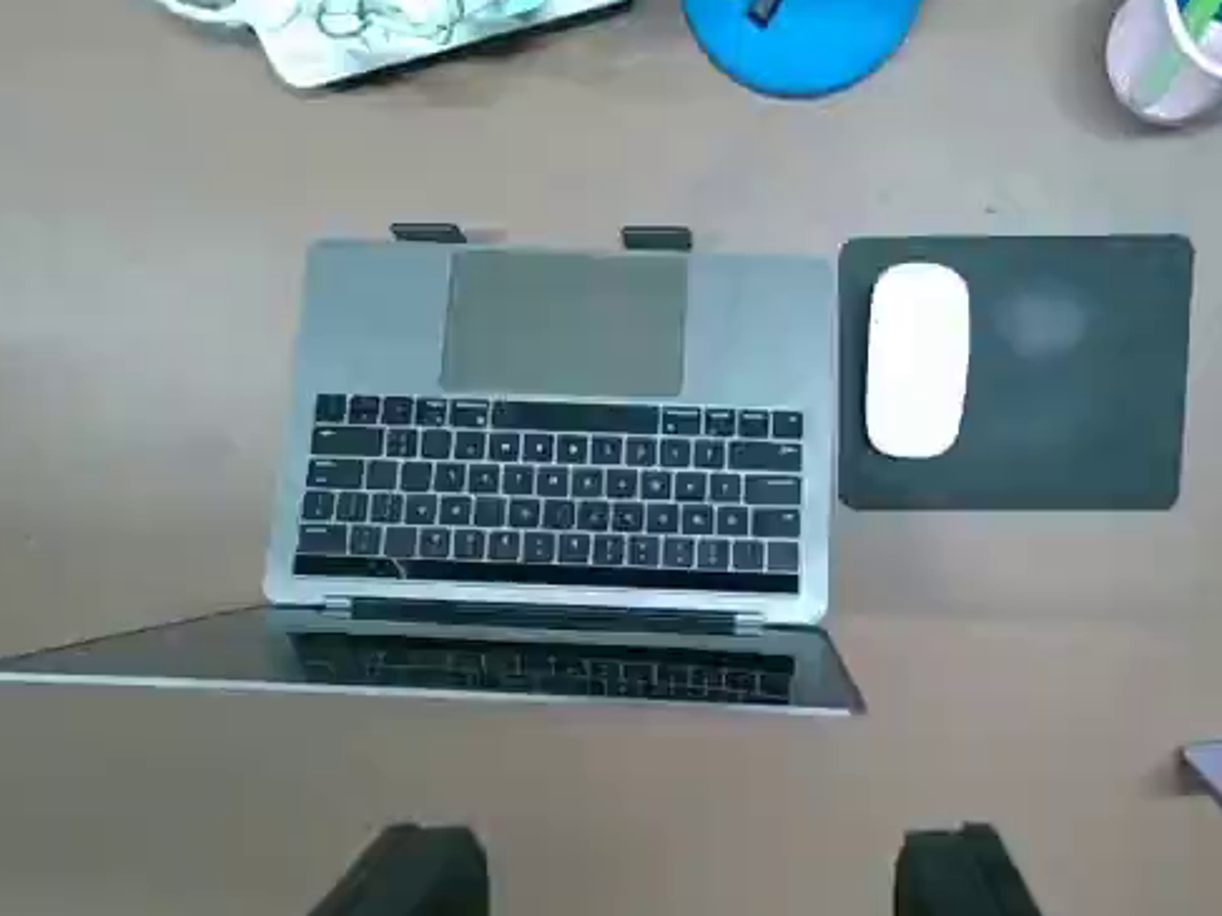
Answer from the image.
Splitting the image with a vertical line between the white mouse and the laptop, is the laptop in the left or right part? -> left
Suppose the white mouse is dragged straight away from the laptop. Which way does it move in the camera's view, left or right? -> right
